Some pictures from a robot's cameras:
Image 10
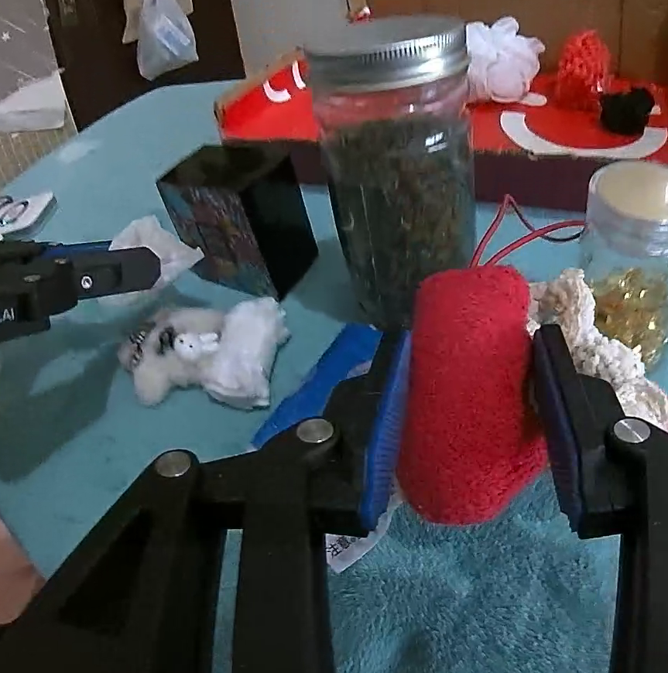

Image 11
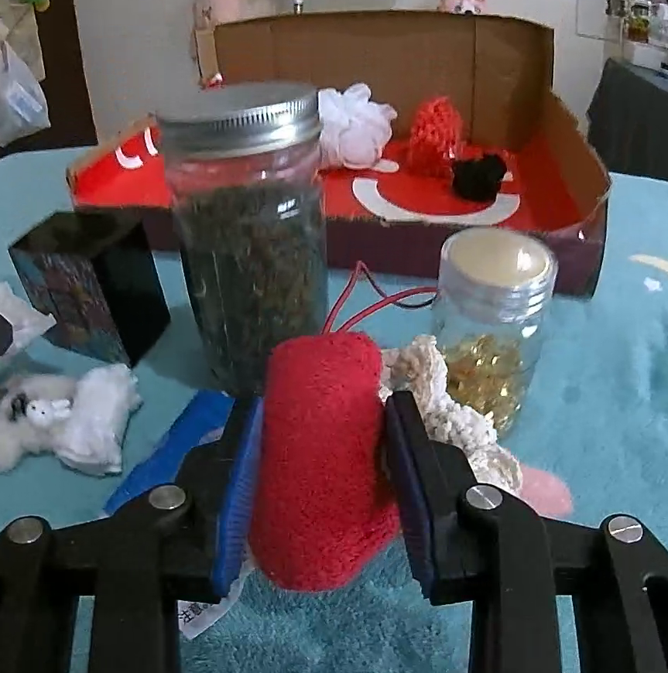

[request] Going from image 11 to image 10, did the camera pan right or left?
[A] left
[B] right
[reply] A
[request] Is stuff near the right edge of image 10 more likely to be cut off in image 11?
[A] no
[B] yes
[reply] A
